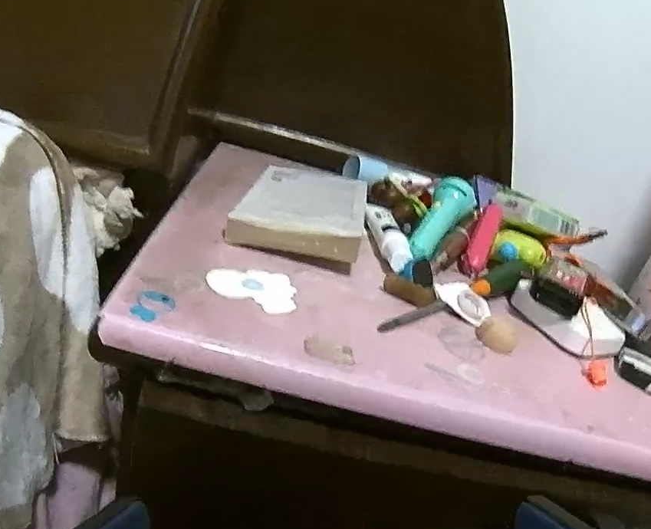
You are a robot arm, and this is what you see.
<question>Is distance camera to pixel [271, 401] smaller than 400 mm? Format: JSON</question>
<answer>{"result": true}</answer>
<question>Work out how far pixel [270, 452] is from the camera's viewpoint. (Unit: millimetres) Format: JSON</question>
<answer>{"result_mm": 284}</answer>
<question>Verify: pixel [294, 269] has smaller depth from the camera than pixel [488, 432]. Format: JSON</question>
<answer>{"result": false}</answer>
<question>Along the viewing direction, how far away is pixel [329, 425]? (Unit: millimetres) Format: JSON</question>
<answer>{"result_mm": 282}</answer>
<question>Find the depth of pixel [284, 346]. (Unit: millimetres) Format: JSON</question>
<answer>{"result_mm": 271}</answer>
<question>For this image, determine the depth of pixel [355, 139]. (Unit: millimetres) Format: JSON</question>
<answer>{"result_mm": 592}</answer>
